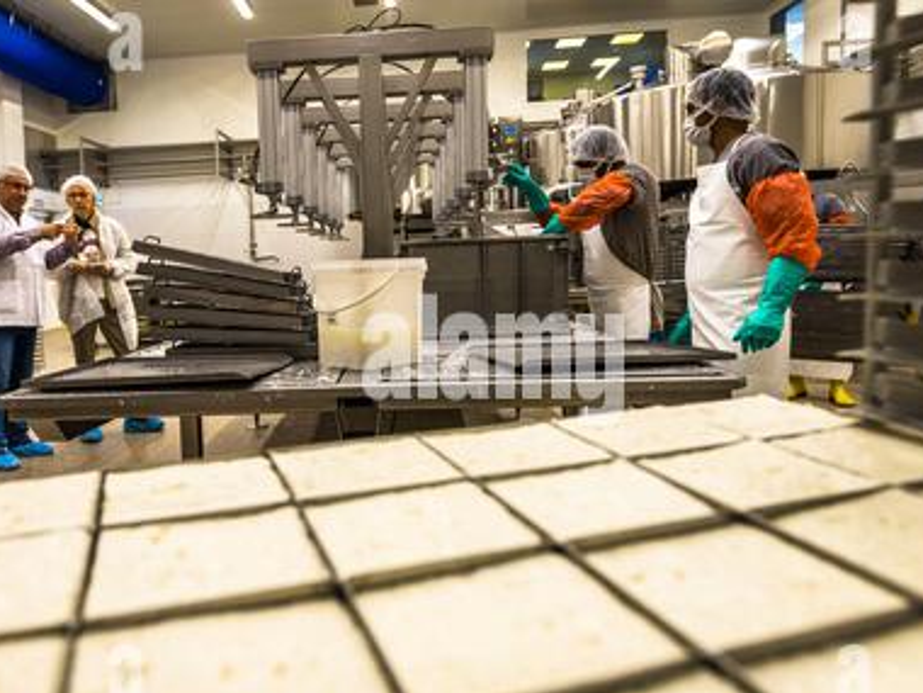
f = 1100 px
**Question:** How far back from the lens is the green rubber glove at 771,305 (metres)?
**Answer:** It's roughly 3.64 m from the lens.

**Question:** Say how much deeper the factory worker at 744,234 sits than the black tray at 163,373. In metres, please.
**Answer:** My estimate is 0.51 m.

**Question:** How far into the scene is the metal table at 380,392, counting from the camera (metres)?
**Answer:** 3.22 m from the camera.

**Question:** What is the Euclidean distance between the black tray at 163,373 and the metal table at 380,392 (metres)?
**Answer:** Roughly 0.70 m.

